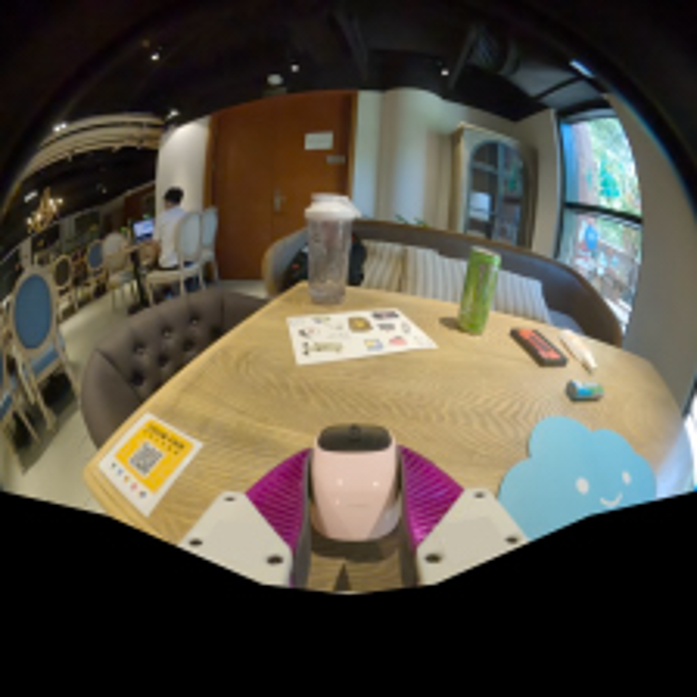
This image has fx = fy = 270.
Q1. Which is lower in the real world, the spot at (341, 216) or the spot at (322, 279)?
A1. spot at (322, 279)

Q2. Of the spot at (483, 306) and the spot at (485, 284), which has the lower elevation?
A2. spot at (483, 306)

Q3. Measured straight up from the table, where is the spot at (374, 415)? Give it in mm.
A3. 0

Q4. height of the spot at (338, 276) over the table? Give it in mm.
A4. 59

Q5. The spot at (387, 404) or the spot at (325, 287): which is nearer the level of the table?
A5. spot at (387, 404)

